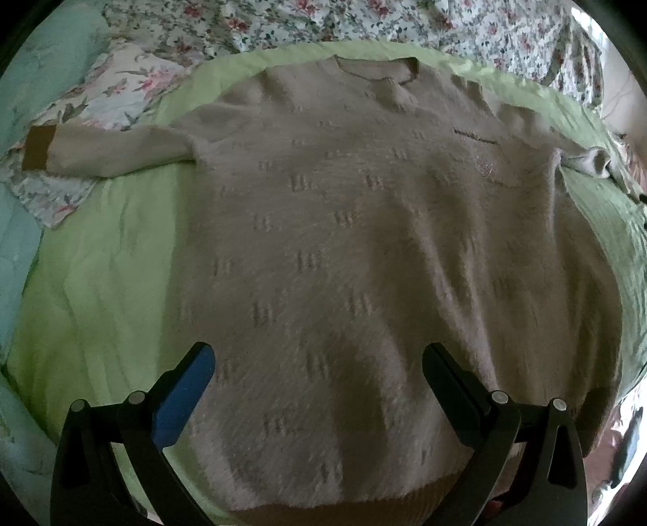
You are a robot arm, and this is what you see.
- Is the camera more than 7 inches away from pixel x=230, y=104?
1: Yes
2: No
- 1
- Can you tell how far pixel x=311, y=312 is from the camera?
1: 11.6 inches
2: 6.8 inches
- 2
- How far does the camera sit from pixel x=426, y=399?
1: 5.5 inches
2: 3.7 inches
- 1
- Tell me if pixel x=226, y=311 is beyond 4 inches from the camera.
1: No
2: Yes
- 2
